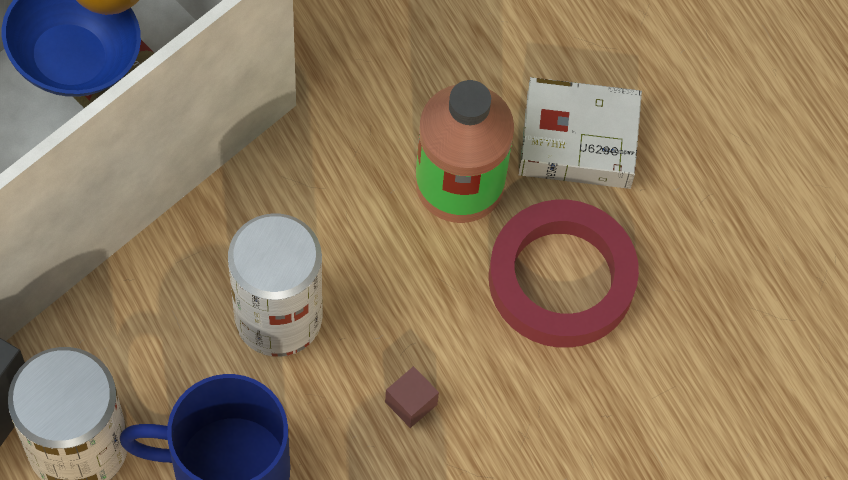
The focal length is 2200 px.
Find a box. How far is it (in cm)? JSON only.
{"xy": [580, 133], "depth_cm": 169.6}
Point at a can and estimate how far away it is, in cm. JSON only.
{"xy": [276, 284], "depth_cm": 153.4}
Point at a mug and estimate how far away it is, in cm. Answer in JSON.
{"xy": [220, 432], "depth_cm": 161.3}
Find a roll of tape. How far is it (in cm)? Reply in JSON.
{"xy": [579, 226], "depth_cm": 167.4}
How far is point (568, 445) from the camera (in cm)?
162.4
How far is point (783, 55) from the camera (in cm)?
176.3
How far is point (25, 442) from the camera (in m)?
1.518
